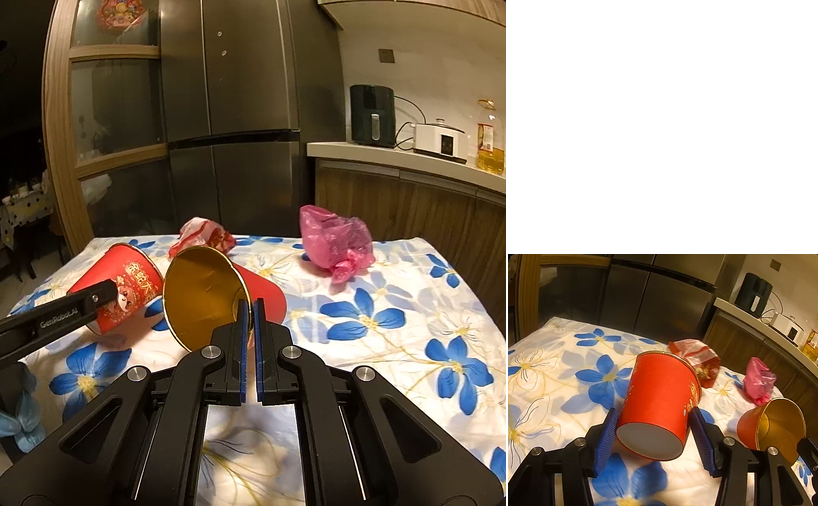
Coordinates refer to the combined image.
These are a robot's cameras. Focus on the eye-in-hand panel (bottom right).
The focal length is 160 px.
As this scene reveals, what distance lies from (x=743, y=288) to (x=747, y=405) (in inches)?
39.38

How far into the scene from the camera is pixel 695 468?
0.159 meters

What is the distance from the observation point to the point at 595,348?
272 mm

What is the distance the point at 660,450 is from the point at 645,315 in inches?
33.73

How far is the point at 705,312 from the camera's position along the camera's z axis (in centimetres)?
72.9

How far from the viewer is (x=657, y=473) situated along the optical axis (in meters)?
0.141

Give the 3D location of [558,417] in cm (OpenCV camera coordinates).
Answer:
(-11.4, 4.3, 14.2)

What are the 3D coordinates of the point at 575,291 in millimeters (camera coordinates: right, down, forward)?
(-594, -604, 830)

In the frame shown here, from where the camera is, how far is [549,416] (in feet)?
0.448

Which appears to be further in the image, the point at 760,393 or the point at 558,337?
the point at 760,393

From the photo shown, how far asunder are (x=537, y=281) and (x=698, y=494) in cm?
102.9

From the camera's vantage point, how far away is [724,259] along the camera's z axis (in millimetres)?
528

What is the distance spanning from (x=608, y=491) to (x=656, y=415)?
3.44 inches

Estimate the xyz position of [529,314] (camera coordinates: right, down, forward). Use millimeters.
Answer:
(-745, -358, 590)

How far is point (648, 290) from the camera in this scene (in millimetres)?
775

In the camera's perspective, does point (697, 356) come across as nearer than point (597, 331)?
Yes

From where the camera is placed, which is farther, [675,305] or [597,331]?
[675,305]

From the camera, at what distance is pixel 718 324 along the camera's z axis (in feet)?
2.647

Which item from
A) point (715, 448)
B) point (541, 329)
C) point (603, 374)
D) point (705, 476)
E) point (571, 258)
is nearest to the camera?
point (715, 448)

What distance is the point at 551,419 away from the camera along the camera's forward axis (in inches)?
5.37

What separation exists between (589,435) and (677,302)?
786mm

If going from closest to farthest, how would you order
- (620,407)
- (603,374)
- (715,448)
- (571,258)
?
1. (715,448)
2. (620,407)
3. (603,374)
4. (571,258)

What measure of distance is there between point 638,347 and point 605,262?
3.089 ft
